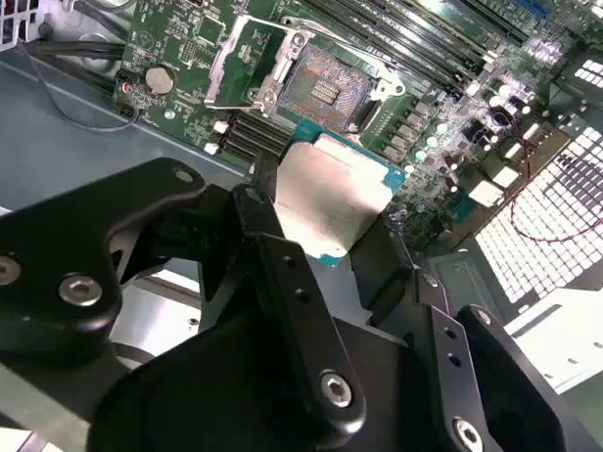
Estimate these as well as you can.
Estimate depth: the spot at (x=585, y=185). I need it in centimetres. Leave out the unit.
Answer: 25.3
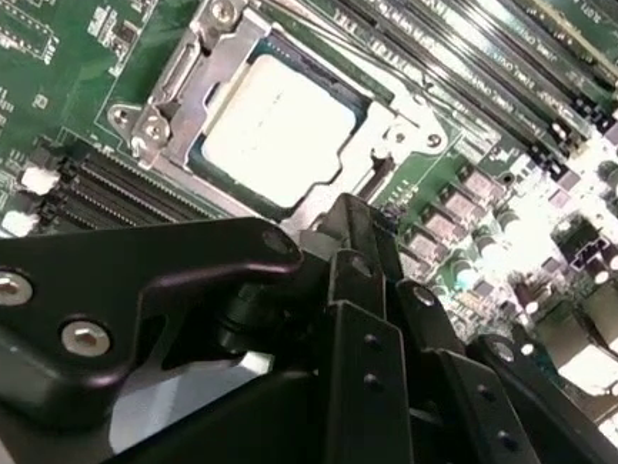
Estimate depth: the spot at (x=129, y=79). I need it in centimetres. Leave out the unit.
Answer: 19.3
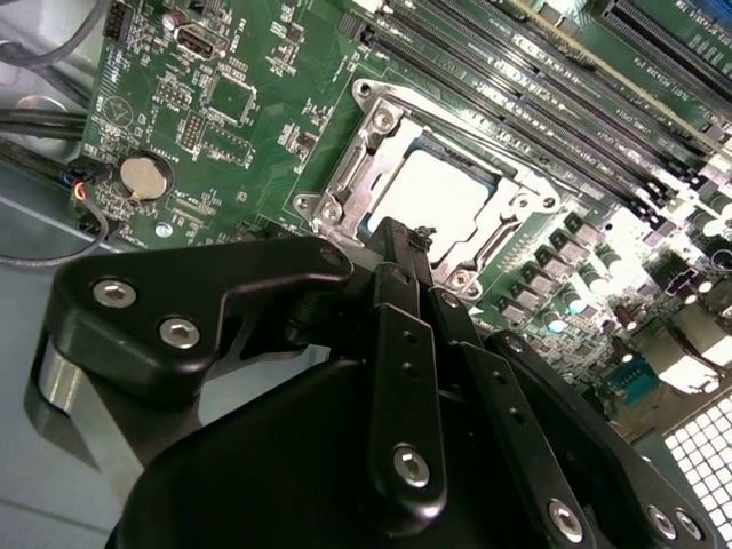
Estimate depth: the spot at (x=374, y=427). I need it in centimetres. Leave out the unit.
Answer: 6.6
